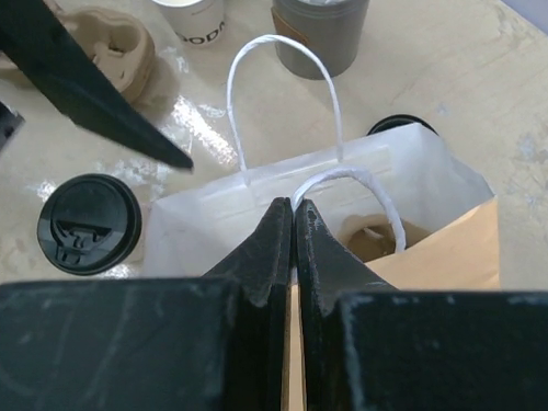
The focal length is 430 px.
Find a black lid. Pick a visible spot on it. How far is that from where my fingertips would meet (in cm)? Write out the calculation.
Where the fingertips would meet: pixel (295, 207), depth ≈ 14.9 cm
Black lid: pixel (89, 226), depth ≈ 37.6 cm
Forward = object depth - fingertip depth = 37.6 - 14.9 = 22.7 cm
Right of the fingertips ≈ -18.2 cm
Down from the fingertips ≈ 4.4 cm
Distance = sqrt(forward^2 + right^2 + down^2) = sqrt(22.7^2 + (-18.2)^2 + 4.4^2) = 29.4 cm
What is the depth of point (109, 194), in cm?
38.1
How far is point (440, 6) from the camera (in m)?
0.568
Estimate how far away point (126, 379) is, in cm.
2.9
